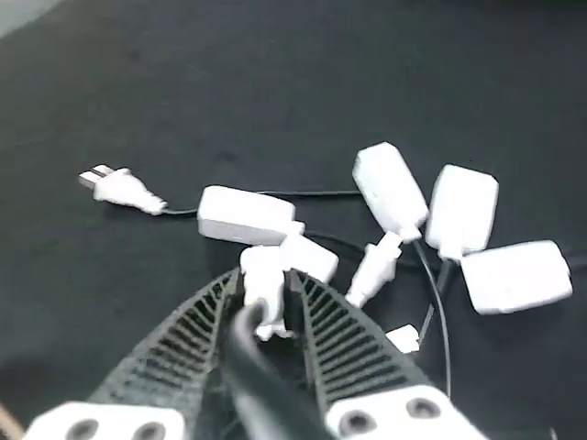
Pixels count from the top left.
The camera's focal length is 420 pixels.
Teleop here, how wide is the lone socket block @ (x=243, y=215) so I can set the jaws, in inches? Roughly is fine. Something like 1 inch.
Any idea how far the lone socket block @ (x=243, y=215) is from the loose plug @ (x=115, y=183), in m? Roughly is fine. Estimated: 0.09 metres.
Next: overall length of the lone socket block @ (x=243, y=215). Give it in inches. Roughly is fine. I'd say 2 inches.
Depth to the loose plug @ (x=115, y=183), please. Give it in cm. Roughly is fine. Approximately 25 centimetres.
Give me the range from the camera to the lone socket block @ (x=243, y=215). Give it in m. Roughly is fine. Around 0.22 metres.
